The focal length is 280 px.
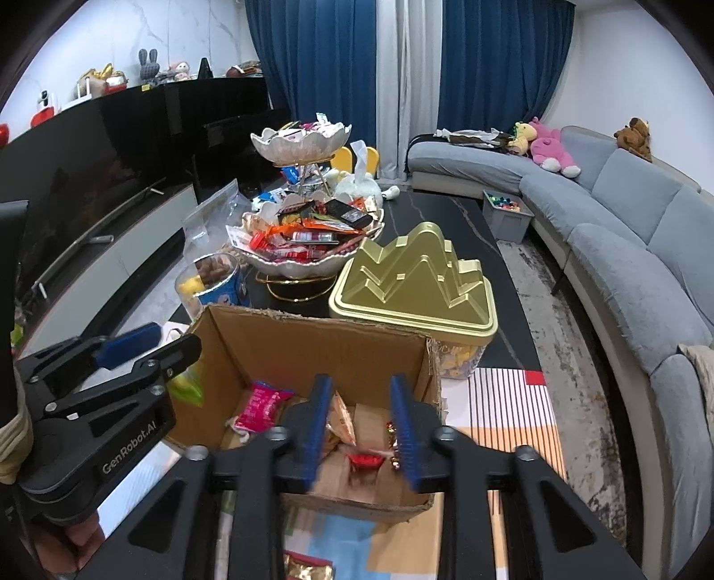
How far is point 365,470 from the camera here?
27.2cm

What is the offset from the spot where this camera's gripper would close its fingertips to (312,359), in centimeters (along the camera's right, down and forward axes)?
(-5.2, 1.8, 15.3)

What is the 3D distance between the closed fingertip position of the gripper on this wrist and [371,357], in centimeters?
13.4

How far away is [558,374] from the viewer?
0.790 meters

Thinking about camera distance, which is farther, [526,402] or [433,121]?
[433,121]

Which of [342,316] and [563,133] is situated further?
[563,133]

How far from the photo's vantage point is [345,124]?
2.033 m

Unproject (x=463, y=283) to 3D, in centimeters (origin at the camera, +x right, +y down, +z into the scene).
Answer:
(12.0, -2.8, 30.7)

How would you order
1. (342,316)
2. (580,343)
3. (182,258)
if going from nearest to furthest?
(342,316) → (580,343) → (182,258)

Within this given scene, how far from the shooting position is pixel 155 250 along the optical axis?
115.9 cm

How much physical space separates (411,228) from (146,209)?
140.1cm

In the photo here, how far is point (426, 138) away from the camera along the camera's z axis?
69.74 inches

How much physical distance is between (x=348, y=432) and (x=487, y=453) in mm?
231

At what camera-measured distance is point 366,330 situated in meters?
0.243

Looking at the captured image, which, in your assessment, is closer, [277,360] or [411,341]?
[411,341]

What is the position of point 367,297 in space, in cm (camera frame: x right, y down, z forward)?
(0.7, -1.2, 31.8)

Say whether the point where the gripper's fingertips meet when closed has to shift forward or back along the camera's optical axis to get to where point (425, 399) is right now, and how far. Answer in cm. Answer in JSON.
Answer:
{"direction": "forward", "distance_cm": 10.2}

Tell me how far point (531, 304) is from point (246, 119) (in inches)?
81.03

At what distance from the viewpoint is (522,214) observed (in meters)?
1.313

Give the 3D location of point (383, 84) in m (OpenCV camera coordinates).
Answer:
(0.186, -1.892, 1.762)

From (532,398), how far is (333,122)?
2.499 m

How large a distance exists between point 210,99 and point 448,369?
222.0 centimetres

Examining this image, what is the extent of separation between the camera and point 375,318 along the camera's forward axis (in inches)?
12.24

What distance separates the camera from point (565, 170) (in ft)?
4.606

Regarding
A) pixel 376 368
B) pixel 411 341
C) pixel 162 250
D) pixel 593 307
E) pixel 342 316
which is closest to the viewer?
pixel 411 341

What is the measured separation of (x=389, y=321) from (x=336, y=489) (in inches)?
7.93

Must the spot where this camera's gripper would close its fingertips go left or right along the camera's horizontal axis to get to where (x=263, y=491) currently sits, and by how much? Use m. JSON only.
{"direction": "left", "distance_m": 0.024}
